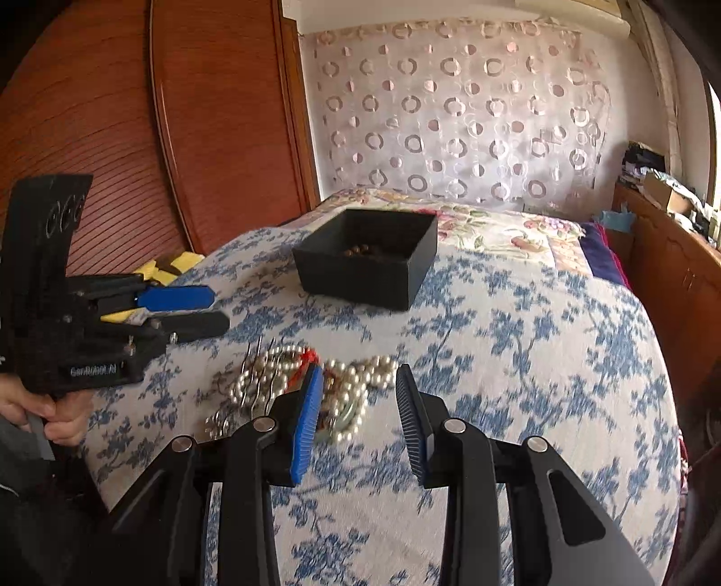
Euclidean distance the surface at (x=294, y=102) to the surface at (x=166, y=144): 30 in
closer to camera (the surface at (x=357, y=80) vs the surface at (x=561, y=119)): The surface at (x=561, y=119)
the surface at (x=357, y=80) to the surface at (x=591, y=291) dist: 88 in
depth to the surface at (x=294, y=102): 44 in
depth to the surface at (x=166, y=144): 26 in
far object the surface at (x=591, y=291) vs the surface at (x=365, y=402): The surface at (x=591, y=291)
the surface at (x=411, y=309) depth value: 11 in
